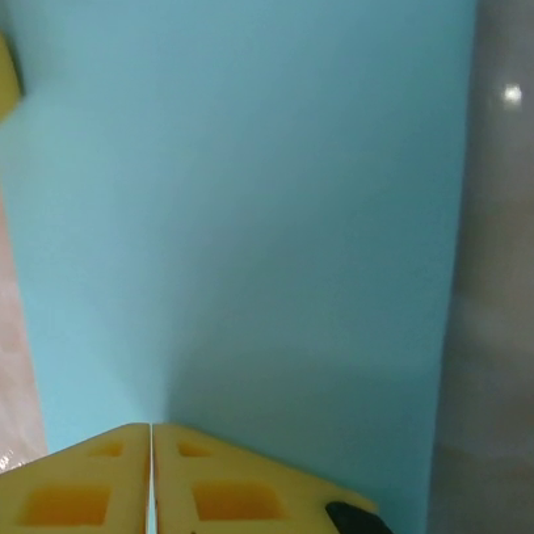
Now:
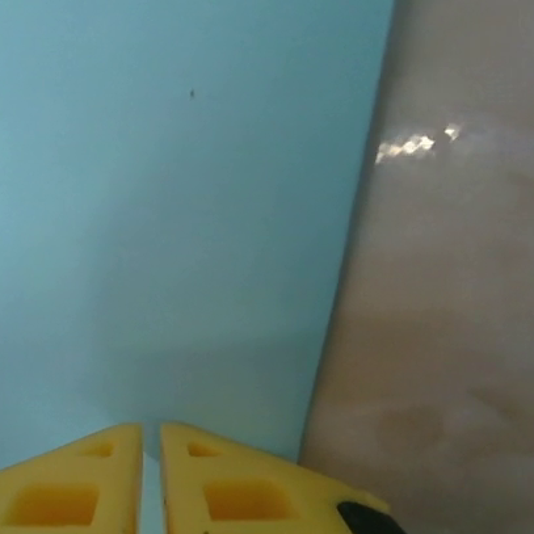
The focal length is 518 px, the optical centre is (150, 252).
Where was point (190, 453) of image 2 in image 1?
on the gripper
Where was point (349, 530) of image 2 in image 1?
on the gripper
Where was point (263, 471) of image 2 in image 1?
on the gripper
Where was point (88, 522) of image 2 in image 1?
on the gripper
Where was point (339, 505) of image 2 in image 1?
on the gripper
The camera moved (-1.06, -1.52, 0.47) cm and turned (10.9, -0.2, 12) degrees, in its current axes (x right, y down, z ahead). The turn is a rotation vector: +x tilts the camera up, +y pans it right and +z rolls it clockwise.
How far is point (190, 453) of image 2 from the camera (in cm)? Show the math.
Same point in image 1: it moves with the camera, so can't triangulate
Depth by eye ≈ 7.8 cm
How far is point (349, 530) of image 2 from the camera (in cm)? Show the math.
Same point in image 1: it moves with the camera, so can't triangulate
Depth by eye ≈ 5.7 cm
